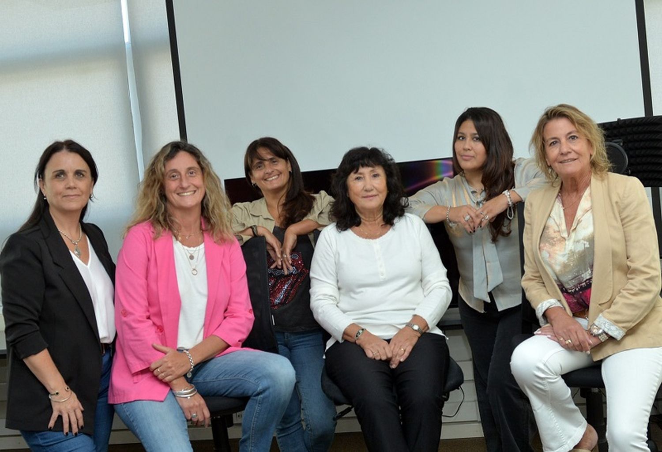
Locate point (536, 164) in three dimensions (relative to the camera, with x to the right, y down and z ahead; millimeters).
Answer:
(776, -231, 2670)

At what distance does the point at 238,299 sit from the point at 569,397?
3.94 ft

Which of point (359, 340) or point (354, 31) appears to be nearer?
point (359, 340)

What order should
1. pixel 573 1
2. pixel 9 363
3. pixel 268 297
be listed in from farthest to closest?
pixel 573 1
pixel 268 297
pixel 9 363

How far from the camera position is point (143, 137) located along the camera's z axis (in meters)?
3.89

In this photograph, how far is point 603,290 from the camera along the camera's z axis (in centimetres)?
235

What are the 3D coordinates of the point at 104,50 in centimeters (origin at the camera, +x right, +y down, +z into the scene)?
(-125, -96, 389)

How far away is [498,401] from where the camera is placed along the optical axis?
8.46ft

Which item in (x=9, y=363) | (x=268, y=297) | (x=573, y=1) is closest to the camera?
(x=9, y=363)

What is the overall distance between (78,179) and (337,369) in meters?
1.13

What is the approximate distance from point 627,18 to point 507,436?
225 centimetres

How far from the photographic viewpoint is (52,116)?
3.91m

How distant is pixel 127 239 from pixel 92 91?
1692 mm

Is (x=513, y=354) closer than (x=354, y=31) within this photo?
Yes

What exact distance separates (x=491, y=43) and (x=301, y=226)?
59.9 inches

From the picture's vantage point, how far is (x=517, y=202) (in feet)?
9.02

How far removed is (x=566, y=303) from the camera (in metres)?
2.45

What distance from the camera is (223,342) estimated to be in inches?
98.9

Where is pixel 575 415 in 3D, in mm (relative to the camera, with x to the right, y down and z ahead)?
(818, 632, 2365)

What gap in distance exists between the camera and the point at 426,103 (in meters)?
3.70

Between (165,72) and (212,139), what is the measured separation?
46 centimetres

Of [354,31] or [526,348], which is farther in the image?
[354,31]

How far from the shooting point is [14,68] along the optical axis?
154 inches
